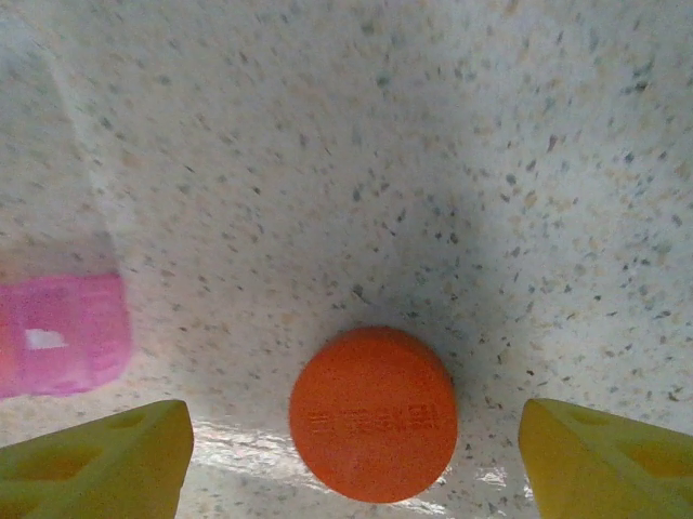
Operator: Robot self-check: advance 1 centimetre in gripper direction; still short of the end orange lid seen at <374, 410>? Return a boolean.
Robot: True
